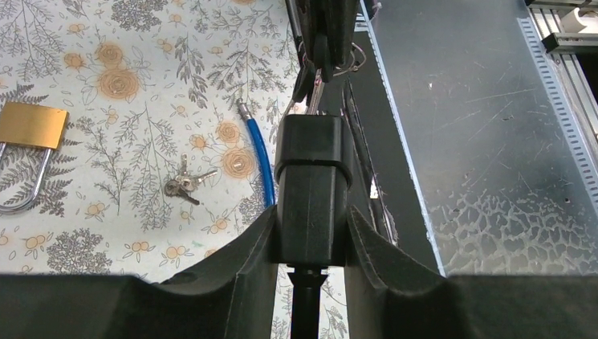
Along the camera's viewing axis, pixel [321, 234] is 104 mm out.
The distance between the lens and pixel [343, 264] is 109 mm.
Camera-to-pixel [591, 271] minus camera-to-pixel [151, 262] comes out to 144 mm.
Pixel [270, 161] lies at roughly 446 mm from the camera.
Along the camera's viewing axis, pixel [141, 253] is 378 mm out.
